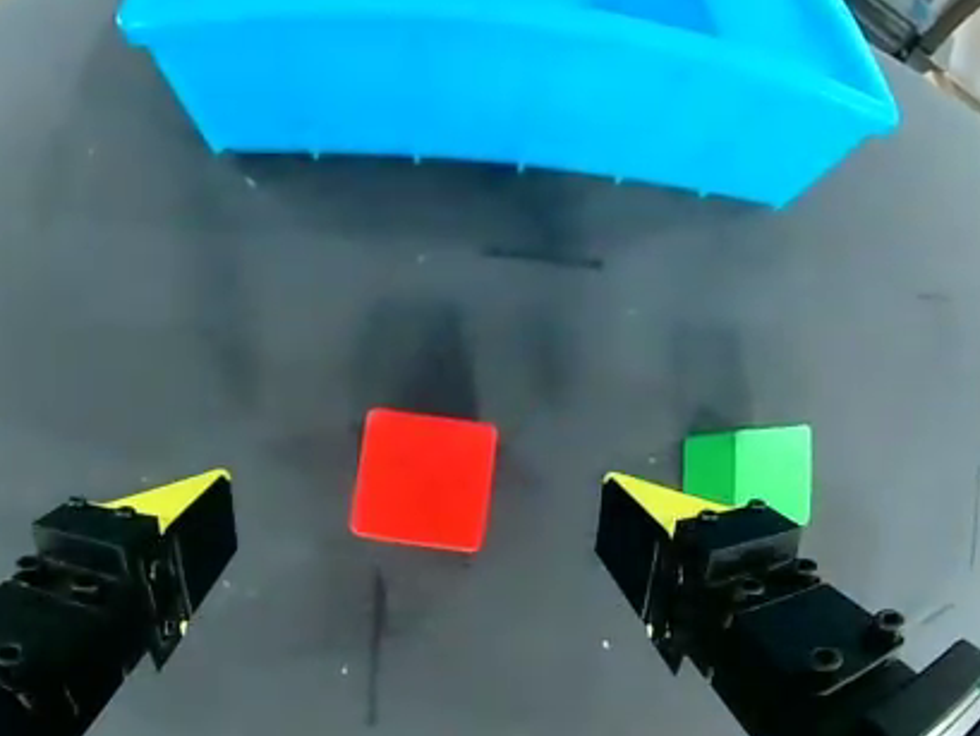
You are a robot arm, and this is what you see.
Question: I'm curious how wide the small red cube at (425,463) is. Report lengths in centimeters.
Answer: About 3.0 centimeters, judging by the image.

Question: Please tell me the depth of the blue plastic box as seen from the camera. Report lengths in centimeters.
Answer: I'd say 10.0 centimeters.

